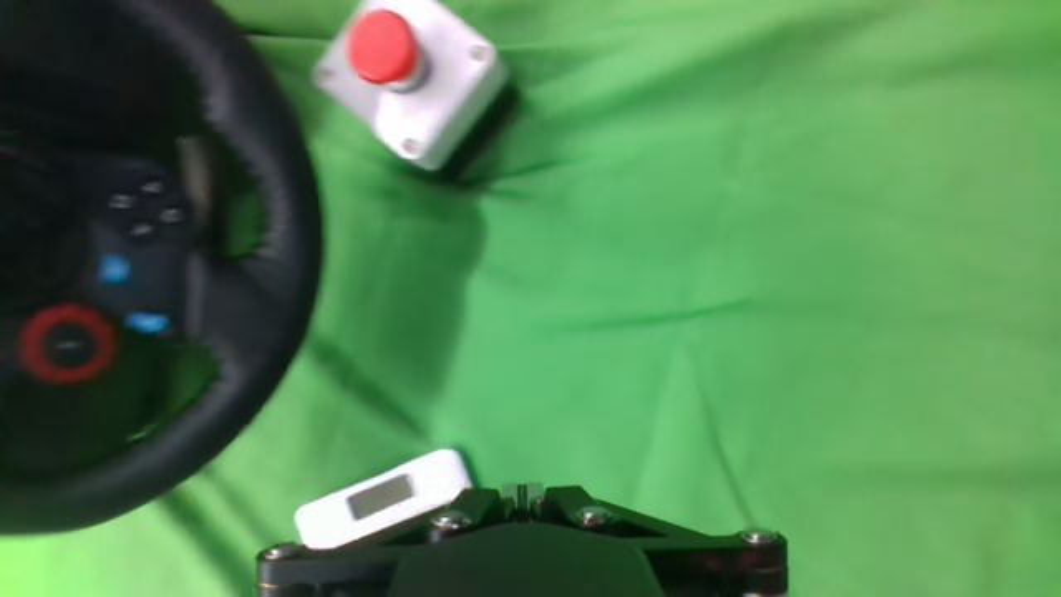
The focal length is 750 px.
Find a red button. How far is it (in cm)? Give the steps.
Pixel: (382, 43)
Opposite edges: (348, 58), (413, 37)
Apparent size = √((413 − 348)² + (58 − 37)²) = 68 px
Actual size ≈ 3.3 cm
Depth = focal length × actual size / apparent size = 750 × 3.3 / 68 = 36.4 cm
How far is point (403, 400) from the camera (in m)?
0.45
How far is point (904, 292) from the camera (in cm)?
39.5
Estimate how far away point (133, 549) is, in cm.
47.8
